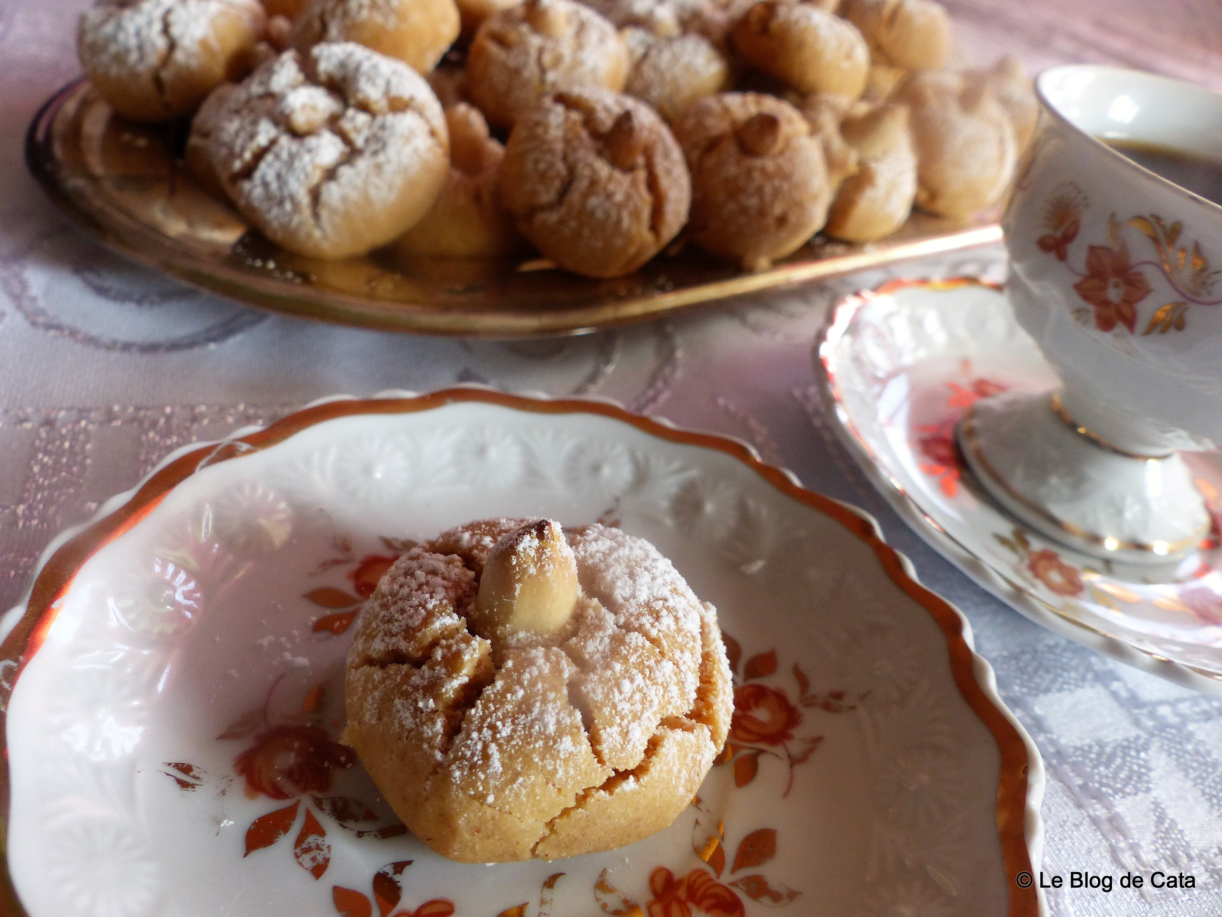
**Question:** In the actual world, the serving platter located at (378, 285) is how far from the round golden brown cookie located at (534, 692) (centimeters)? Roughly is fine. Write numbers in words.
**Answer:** Thirteen centimetres.

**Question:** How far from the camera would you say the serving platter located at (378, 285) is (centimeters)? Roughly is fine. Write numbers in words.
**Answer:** Twenty-six centimetres.

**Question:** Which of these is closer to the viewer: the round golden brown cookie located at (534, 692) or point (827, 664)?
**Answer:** The round golden brown cookie located at (534, 692).

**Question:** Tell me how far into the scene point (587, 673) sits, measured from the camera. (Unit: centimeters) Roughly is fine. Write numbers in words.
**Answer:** Sixteen centimetres.

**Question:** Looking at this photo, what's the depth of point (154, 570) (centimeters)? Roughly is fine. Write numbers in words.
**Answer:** Eighteen centimetres.

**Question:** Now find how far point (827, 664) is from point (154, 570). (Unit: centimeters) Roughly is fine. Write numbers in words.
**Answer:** Twelve centimetres.

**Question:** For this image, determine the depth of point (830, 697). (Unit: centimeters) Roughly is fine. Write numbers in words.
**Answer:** Nineteen centimetres.

